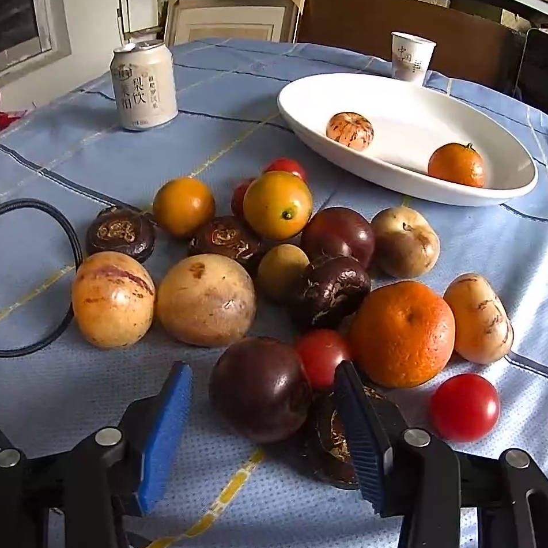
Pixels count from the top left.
How wide must the gripper open to fit around the dark purple fruit at <260, 389> in cm?
about 3.5 centimetres

What's the as-the-crow-flies distance from the dark purple fruit at <260, 389> to the white oval plate at <510, 176> in cm?
about 30.4 centimetres

Estimate how far from the lens the white oval plate at <510, 176> is. Answer in cm.
about 26.2 centimetres

How far away does the dark purple fruit at <260, 389> sit from the point where this was shot in cm?
about 11.6 centimetres

